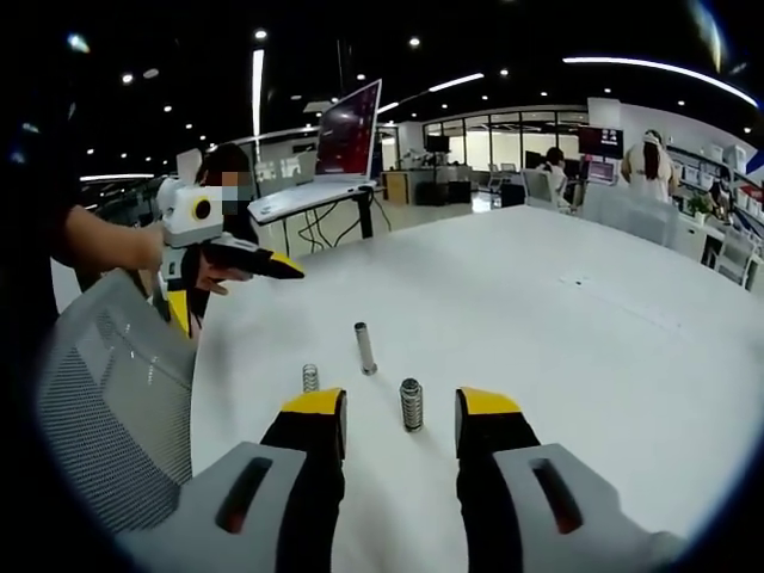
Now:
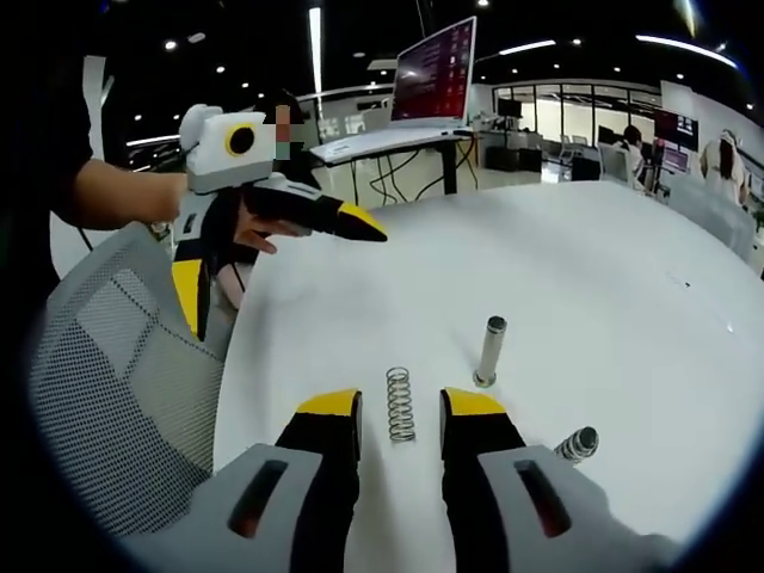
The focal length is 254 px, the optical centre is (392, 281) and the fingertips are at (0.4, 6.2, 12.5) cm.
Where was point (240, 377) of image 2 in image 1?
[207, 398]
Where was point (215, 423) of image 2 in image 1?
[189, 437]
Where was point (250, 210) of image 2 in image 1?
[208, 261]
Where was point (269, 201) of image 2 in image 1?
[221, 253]
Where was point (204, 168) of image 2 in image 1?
[178, 229]
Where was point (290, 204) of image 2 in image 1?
[237, 256]
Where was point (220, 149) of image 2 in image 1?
[188, 216]
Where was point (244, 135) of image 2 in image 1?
[204, 206]
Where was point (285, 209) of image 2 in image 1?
[234, 259]
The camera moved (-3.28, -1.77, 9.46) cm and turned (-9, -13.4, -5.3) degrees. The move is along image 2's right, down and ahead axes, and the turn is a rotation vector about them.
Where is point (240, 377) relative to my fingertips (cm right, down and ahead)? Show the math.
In image 1: (207, 398)
Lens distortion: too large to triangulate
Depth by eye ≈ 18.6 cm
Right of the camera ≈ -13.7 cm
Down from the camera ≈ 8.7 cm
From the fingertips = (right, down, depth) - fingertips = (-13.7, 8.7, 18.6) - (0.4, 6.2, 12.5) = (-14.1, 2.5, 6.1) cm
Between the fingers? no
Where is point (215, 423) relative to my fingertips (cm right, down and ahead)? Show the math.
In image 1: (189, 437)
Lens distortion: too large to triangulate
Depth by eye ≈ 15.7 cm
Right of the camera ≈ -15.7 cm
Down from the camera ≈ 12.6 cm
From the fingertips = (right, down, depth) - fingertips = (-15.7, 12.6, 15.7) - (0.4, 6.2, 12.5) = (-16.1, 6.4, 3.2) cm
Between the fingers? no
